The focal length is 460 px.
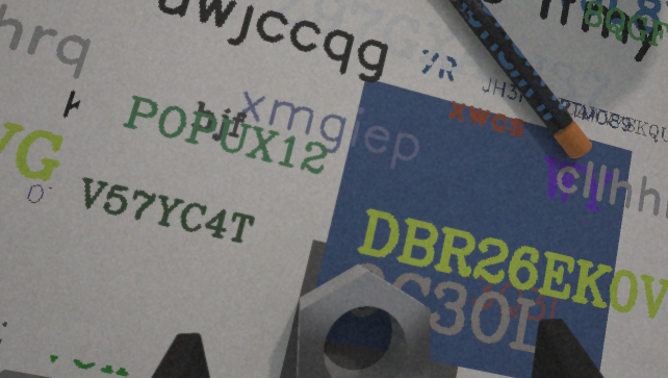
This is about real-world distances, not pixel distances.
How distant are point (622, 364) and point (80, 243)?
0.189 metres

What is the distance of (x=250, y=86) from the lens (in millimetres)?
156

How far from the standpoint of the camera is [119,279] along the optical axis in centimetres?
14.9

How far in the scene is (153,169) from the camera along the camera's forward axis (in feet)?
0.497

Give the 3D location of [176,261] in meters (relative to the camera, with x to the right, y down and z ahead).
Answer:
(-0.050, 0.023, 0.151)

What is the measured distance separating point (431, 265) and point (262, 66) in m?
0.090

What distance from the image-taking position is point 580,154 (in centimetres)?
15.7

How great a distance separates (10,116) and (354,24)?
0.115m

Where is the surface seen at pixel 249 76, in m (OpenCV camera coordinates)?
(-0.029, -0.039, 0.156)

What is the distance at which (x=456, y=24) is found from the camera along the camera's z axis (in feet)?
0.537

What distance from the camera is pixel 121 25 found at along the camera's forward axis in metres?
0.153

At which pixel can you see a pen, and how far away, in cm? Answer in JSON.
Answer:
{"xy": [493, 36], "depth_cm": 15.6}

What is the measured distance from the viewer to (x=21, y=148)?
0.487 ft

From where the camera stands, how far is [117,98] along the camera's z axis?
152mm
